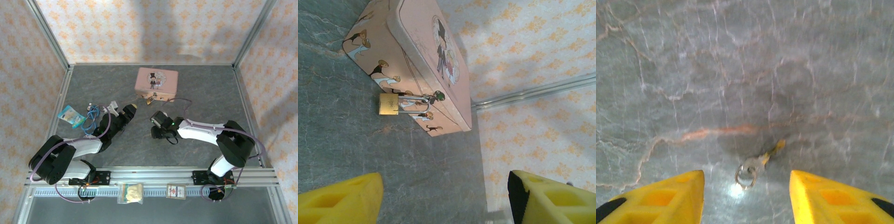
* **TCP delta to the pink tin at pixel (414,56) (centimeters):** left 3.9, up 3.7, forward 15.6
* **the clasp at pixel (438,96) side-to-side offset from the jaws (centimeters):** left 1.3
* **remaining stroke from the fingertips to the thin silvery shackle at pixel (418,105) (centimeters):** 20.1
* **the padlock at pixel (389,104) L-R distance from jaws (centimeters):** left 7.9
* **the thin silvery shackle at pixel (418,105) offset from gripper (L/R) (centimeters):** left 4.7
